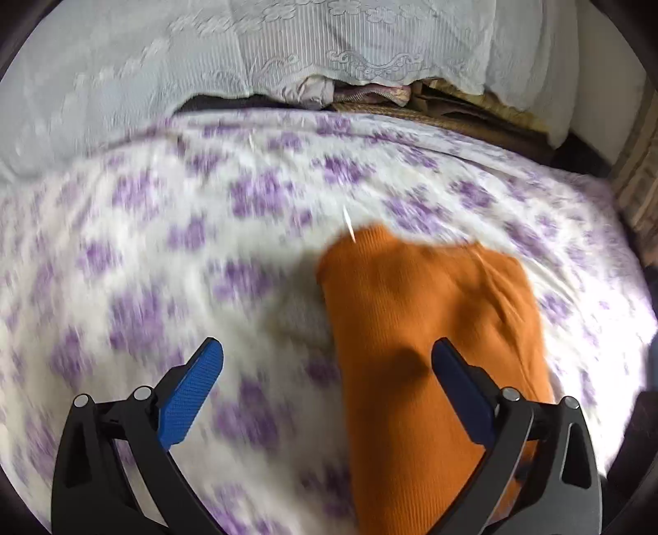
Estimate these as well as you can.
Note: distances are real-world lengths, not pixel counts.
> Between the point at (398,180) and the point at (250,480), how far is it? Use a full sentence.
Between the point at (250,480) and the point at (398,180), the distance is 0.287 metres.
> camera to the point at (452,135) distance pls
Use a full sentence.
By my estimate, the point at (452,135) is 0.313 metres from the camera.
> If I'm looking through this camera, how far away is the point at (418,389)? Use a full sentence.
The point at (418,389) is at a depth of 0.101 metres.
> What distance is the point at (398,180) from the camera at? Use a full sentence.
The depth at the point at (398,180) is 0.251 metres.
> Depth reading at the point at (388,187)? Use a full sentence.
The estimated depth of the point at (388,187) from the camera is 0.250 metres.
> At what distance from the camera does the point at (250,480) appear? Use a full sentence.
The point at (250,480) appears at a camera distance of 0.100 metres.
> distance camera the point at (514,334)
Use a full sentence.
The range from the camera to the point at (514,334) is 0.120 metres.
